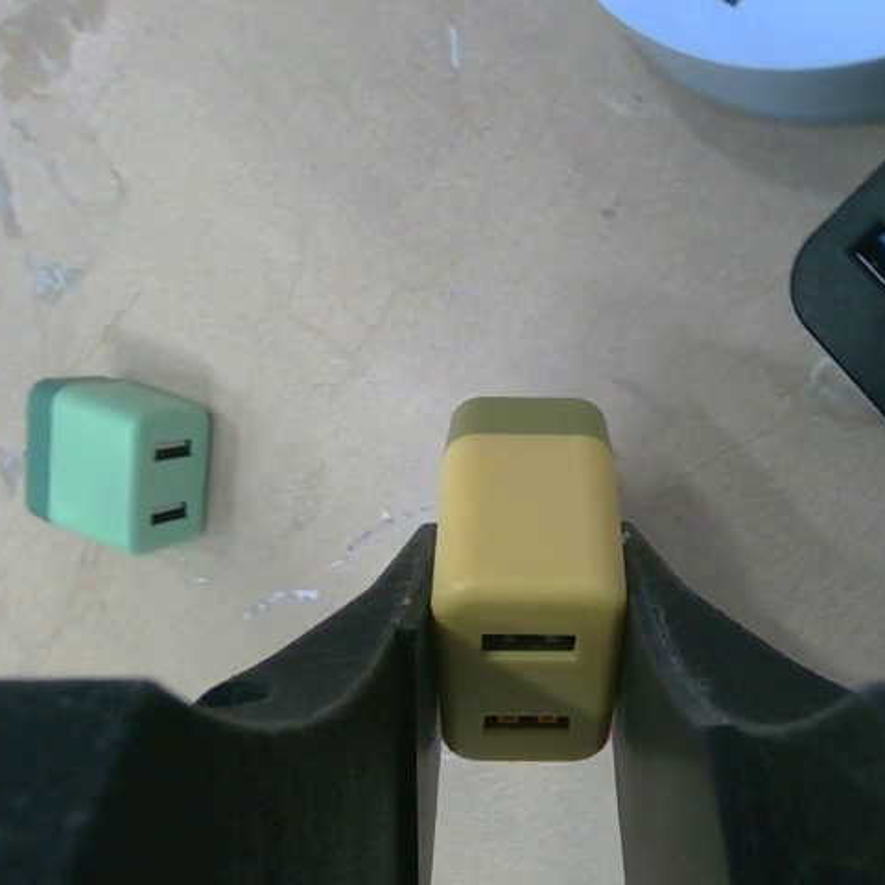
Question: If a person described the mustard-yellow plug near 526,572 as being to the left of the green plug near 117,461 here, did they get it right?
1) no
2) yes
Answer: 1

Question: To touch the green plug near 117,461 and then the mustard-yellow plug near 526,572, should the gripper travel to the left or right?
1) left
2) right
Answer: 2

Question: For the mustard-yellow plug near 526,572 and the green plug near 117,461 to be equally far from the camera by moving only the mustard-yellow plug near 526,572, should the mustard-yellow plug near 526,572 go away from the camera or toward the camera?
1) away from the camera
2) toward the camera
Answer: 1

Question: Making a collage where they overlap and the real depth order is kept, which of the mustard-yellow plug near 526,572 or the green plug near 117,461 goes in front?
1) the green plug
2) the mustard-yellow plug
Answer: 2

